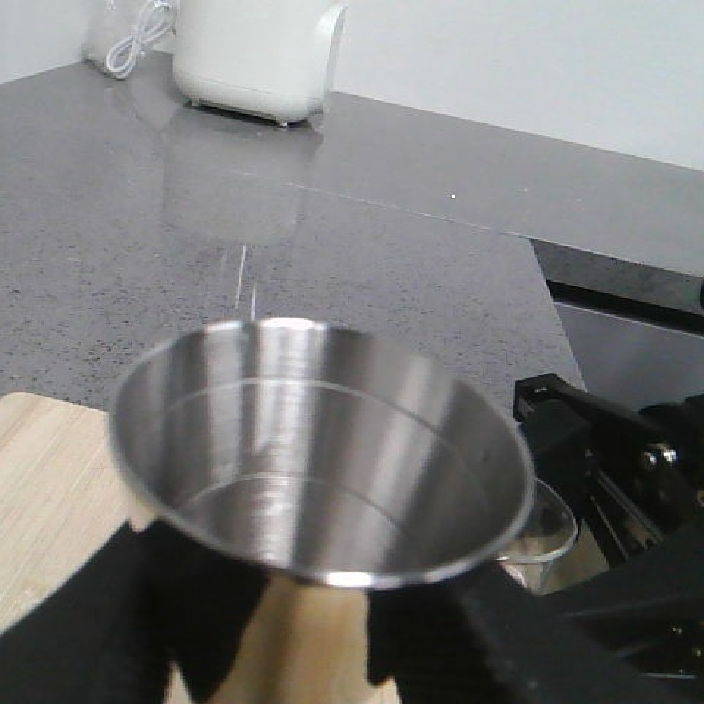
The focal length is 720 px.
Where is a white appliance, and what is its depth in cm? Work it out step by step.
Location: (254, 57)
Endpoints: (173, 62), (335, 62)
Apparent span = 335 - 173 = 162 px
True span ≈ 20.1 cm
Distance = focal length · true span / apparent span = 720 · 20.1 / 162 = 89.3 cm
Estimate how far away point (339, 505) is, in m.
0.137
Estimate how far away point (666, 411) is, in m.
0.258
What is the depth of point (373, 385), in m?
0.129
